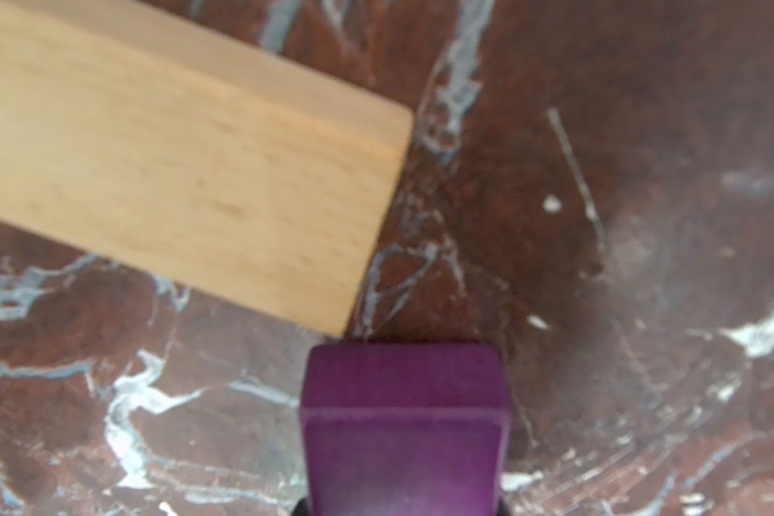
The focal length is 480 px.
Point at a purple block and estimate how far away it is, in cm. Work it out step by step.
Position in the image: (405, 414)
Opposite edges: (310, 495), (497, 495)
Size in pixels = 497 - 310 = 187 px
Real size ~ 2.7 cm
Distance = focal length * real size / size in pixels = 480 * 2.7 / 187 = 6.9 cm
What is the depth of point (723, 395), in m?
0.077
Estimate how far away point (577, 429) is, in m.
0.084
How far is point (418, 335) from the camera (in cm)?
7.7
